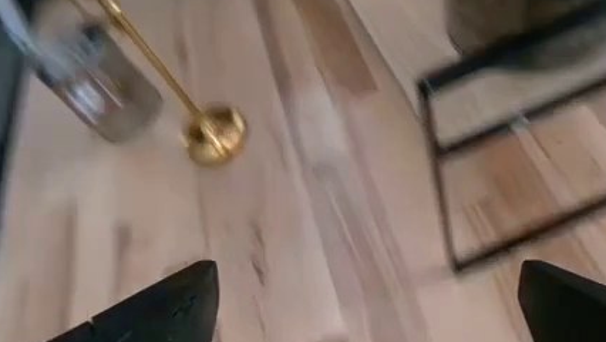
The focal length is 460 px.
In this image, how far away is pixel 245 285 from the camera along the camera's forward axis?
347 mm

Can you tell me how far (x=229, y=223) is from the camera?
1.264ft

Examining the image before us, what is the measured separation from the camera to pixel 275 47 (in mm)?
490

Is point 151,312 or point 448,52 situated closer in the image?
point 151,312

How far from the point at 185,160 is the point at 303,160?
0.120m

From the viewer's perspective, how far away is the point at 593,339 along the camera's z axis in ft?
0.249

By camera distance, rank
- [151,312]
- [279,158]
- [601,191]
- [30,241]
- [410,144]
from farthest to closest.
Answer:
[30,241] → [279,158] → [410,144] → [601,191] → [151,312]

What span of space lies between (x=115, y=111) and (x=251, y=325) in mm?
261

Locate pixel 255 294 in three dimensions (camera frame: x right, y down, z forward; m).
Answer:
(-0.035, 0.092, 0.340)

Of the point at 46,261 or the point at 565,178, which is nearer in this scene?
the point at 565,178

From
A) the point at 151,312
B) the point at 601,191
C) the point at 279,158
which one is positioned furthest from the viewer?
the point at 279,158

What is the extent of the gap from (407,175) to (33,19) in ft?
2.079

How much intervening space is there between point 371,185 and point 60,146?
0.358m

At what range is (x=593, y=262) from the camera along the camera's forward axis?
0.881ft

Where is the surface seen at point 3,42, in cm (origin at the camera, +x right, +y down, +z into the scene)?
(-43.3, -18.5, 70.6)

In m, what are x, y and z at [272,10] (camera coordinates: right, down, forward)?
(-0.033, -0.177, 0.527)

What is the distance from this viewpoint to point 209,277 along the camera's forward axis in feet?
0.324

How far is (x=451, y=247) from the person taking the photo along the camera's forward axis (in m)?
0.306

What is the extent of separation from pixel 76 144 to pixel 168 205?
0.544ft

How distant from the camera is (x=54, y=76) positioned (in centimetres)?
43.4

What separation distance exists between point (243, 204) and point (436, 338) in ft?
0.625

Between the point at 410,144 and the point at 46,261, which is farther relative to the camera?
the point at 46,261

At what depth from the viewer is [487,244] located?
29.9 centimetres
